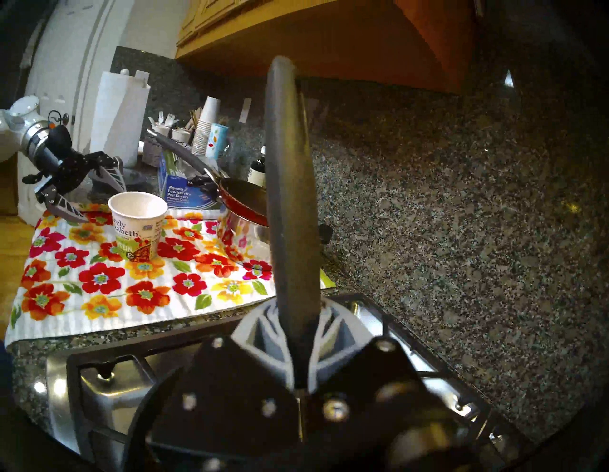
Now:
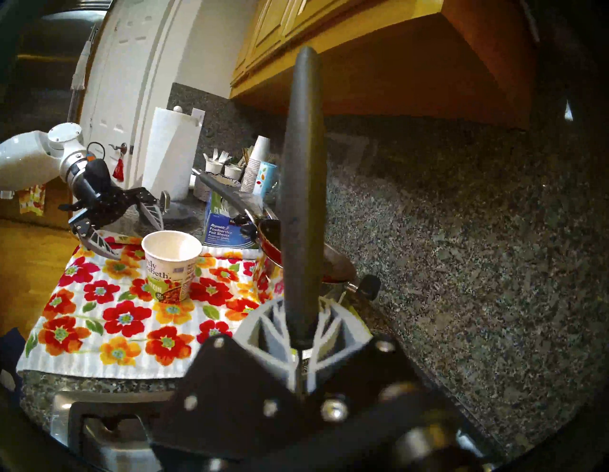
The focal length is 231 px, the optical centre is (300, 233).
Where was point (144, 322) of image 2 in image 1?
[119, 279]
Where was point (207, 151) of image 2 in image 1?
[152, 115]
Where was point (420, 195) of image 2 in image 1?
[365, 153]
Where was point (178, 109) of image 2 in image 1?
[125, 71]
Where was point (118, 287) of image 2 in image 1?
[87, 252]
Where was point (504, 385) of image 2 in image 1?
[443, 310]
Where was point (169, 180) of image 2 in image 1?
[119, 146]
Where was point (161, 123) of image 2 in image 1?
[108, 87]
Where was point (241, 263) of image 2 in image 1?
[203, 223]
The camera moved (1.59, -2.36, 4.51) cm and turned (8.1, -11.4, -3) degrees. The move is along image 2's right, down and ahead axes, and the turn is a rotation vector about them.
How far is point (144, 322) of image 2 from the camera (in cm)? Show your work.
Same point in image 1: (119, 279)
Lens distortion: too large to triangulate
Depth ≈ 30.5 cm
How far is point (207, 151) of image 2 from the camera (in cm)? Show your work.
Same point in image 1: (152, 115)
Lens distortion: too large to triangulate
Depth ≈ 131.4 cm
